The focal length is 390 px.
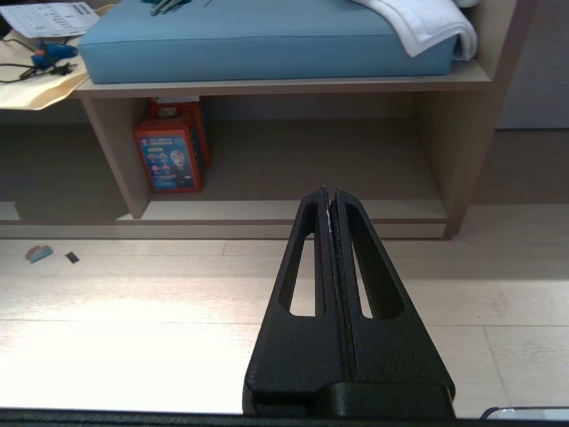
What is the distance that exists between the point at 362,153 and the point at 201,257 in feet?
1.84

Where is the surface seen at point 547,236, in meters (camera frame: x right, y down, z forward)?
(0.688, 0.060, 0.976)

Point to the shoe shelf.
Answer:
(290, 210)

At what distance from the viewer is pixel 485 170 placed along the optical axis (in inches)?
45.97

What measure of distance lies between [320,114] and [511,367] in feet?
3.02

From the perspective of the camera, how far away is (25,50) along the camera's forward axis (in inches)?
36.28

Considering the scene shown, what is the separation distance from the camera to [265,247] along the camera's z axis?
39.56 inches

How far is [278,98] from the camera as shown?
1.27 meters

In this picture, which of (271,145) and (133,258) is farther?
(271,145)

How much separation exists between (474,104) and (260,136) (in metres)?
0.66

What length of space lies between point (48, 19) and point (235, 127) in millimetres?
573

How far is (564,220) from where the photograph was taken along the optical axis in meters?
1.01

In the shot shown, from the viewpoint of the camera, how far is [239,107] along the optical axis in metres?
1.31

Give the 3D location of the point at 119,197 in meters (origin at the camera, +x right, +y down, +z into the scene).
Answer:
(-0.457, -0.045, 1.076)

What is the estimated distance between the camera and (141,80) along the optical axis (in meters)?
0.78

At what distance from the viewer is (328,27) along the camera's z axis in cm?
71.5

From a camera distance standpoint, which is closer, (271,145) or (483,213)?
(483,213)

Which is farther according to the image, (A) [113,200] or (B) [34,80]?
(A) [113,200]
